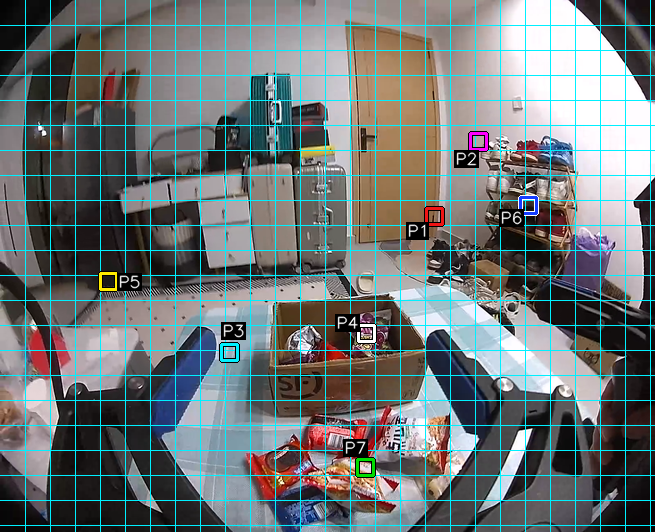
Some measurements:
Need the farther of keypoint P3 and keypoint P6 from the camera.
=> keypoint P6
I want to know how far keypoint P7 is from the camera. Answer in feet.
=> 0.7
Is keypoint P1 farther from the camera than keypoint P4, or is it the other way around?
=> keypoint P1
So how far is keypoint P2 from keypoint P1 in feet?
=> 3.9
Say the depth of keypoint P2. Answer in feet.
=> 7.4
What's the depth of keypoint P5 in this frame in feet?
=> 6.1
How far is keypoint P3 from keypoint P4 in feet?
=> 1.0
